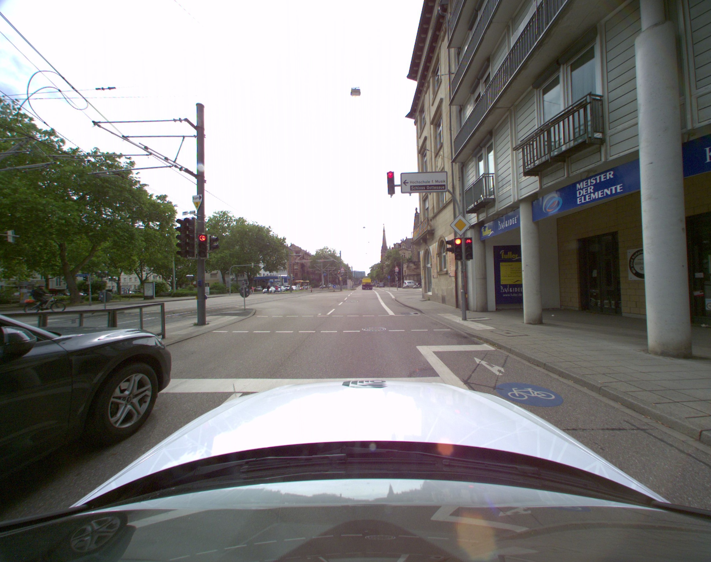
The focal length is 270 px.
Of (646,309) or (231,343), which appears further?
(231,343)

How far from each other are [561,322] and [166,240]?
47.5 meters

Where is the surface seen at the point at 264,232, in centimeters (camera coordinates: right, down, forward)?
(-2679, -1297, 7397)

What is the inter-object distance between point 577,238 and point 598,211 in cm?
140

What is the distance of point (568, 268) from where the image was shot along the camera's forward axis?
1155cm

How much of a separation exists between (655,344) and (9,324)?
8.26 m

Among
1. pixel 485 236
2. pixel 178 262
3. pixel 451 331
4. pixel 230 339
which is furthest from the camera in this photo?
pixel 178 262

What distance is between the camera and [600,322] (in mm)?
8089

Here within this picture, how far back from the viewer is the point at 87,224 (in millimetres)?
26284

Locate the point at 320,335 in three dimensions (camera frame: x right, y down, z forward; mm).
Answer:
(-1121, 1573, 7519)

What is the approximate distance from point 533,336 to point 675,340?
2608 mm

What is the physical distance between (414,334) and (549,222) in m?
9.47

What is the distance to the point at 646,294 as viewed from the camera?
4.84 metres

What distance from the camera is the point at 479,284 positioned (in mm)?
12062

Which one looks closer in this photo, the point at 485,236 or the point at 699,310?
the point at 699,310

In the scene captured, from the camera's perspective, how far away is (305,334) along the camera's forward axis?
760cm

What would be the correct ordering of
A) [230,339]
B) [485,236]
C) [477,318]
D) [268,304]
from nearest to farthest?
[230,339] → [477,318] → [485,236] → [268,304]

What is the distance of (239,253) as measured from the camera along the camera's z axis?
2640 inches

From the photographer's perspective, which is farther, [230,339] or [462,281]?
[462,281]

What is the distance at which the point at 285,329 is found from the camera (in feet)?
28.0

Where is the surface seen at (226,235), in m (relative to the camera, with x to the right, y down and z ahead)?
(-34.71, -11.17, 69.09)

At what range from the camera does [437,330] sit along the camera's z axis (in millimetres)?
7947

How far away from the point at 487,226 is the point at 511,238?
182cm
